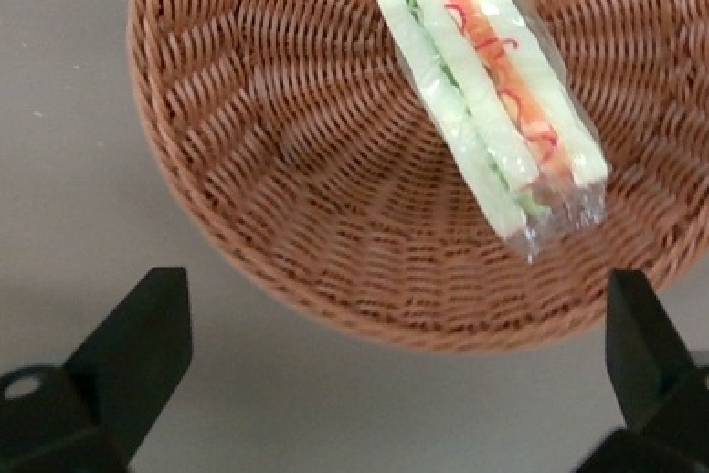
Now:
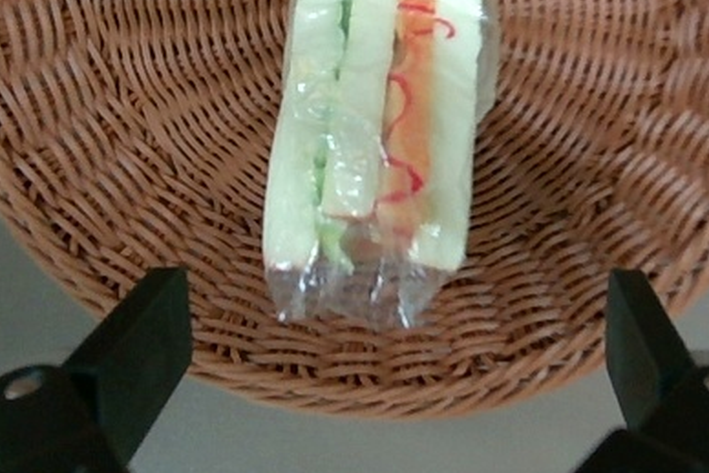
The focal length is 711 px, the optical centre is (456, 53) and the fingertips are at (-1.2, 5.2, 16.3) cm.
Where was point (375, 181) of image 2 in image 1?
[529, 155]
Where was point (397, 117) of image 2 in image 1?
[518, 113]
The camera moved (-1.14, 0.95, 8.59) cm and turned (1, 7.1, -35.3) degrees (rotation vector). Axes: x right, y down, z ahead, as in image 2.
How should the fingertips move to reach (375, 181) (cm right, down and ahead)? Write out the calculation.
Same point in image 1: (529, 155)
Lens distortion: small
Without the rotation = (529, 155) rotated by (-1, -7.1, 35.3) degrees = (370, 164)
Disparity in y = 164 - 181 = -17 px
Pixels from centre = 164 - 53 = 111 px
Depth = (focal length * move down - pixels from centre * move ahead) / disparity = (711 * 0.95 - 111 * 8.59) / (-17) = (675.45 - 953.49) / (-17) = -278.04 / (-17) = 16.4 cm
Right of the camera = (x - centre x) * depth / focal length = (375 - 456) * 16.4 / 711 = -1.9 cm
Down from the camera = (y - centre y) * depth / focal length = (181 - 53) * 16.4 / 711 = 3.0 cm
From the fingertips = (right, down, depth) - fingertips = (-1.9, 3.0, 16.4) - (-1.2, 5.2, 16.3) = (-0.7, -2.2, 0.1) cm
Is that point where the fingertips would close? no
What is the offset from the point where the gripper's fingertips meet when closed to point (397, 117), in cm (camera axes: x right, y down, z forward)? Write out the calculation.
Same point in image 1: (518, 113)
Lens distortion: small, but there's too little parallax to triangulate reliably
Depth ~ 17.1 cm
Right of the camera = (x - centre x) * depth / focal length = (397 - 456) * 17.1 / 711 = -1.4 cm
Down from the camera = (y - centre y) * depth / focal length = (117 - 53) * 17.1 / 711 = 1.5 cm
From the fingertips = (right, down, depth) - fingertips = (-1.4, 1.5, 17.1) - (-1.2, 5.2, 16.3) = (-0.2, -3.7, 0.8) cm
Is that point where the fingertips would close? no
